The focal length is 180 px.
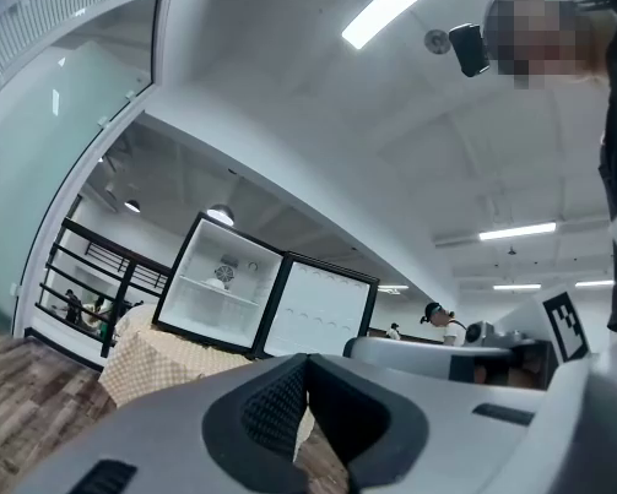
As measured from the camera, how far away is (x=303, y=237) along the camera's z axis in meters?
4.081

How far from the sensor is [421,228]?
3.628 meters

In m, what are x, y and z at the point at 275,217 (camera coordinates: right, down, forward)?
(-0.672, -0.609, 3.749)

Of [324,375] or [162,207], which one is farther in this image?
[162,207]

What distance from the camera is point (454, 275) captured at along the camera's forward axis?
14.649 ft

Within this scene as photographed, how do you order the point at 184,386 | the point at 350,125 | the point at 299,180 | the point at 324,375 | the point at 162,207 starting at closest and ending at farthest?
the point at 184,386, the point at 324,375, the point at 299,180, the point at 350,125, the point at 162,207

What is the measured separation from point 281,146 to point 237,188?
172.3 cm

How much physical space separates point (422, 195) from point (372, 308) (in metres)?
3.186

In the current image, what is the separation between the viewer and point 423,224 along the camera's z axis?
3615 millimetres

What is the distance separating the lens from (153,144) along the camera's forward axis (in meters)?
2.479

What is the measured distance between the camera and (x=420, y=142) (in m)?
2.340

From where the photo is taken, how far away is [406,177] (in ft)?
9.515

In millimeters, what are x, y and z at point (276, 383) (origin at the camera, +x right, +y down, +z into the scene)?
(-14, 61, 70)

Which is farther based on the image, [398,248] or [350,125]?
[398,248]

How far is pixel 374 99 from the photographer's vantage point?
2.086 meters

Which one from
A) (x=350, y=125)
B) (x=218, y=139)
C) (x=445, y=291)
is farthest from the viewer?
(x=445, y=291)

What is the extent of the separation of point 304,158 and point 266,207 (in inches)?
67.60

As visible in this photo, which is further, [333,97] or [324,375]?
[333,97]

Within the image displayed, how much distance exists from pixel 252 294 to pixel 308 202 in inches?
56.50

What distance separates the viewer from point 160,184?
334.5 centimetres

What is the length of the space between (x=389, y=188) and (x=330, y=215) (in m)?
1.554

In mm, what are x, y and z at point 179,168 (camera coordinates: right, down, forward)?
(-2437, -1561, 3016)

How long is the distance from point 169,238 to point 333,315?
14.595 ft
